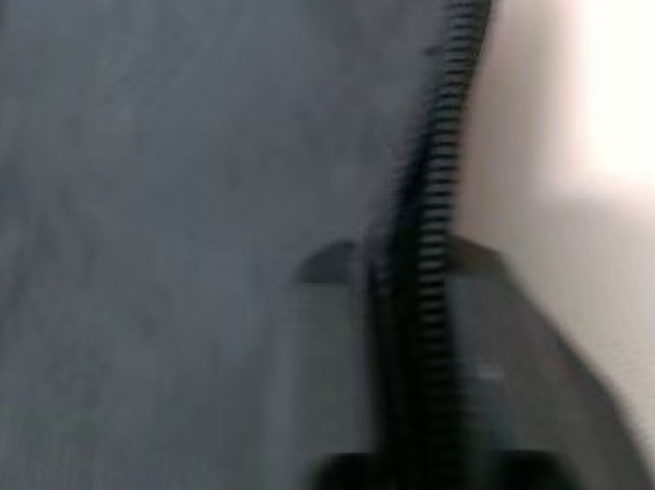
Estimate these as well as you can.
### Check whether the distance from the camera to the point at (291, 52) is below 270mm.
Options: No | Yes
Yes

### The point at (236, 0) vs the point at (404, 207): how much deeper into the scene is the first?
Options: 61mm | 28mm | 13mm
61mm

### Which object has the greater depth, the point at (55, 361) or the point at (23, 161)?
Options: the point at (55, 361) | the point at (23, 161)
the point at (23, 161)

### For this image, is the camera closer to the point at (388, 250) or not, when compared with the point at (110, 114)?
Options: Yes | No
Yes

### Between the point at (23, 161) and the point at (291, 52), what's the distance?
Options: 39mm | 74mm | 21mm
74mm

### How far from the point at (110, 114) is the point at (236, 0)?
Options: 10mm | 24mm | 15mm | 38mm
38mm

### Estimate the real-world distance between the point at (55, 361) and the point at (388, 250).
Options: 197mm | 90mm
90mm

